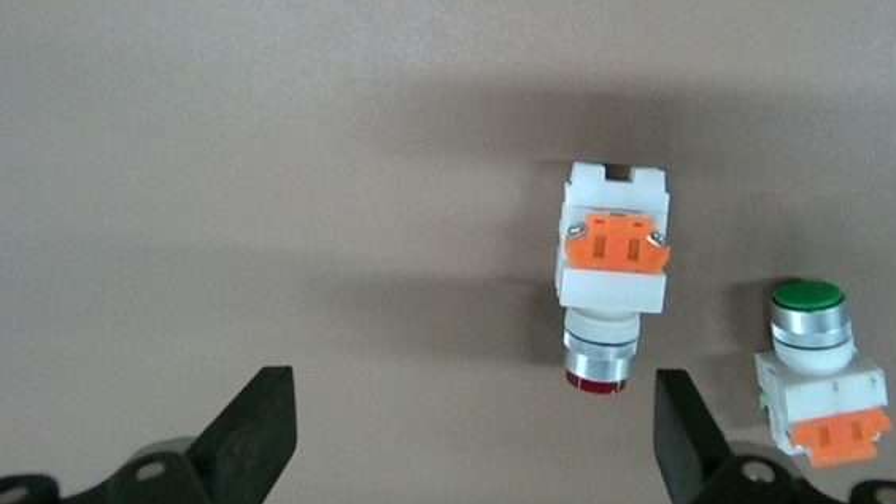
1. With x counting up from the image's left edge, would assigning the green cap at <809, 296>'s x to the red button at <612, 275> by mistake give an x that is too small or too large?
too large
2. Drawing a vertical line through the red button at <612, 275>, how many of the green cap at <809, 296> and the red button at <612, 275> lie strictly to its right in the picture: none or one?
one
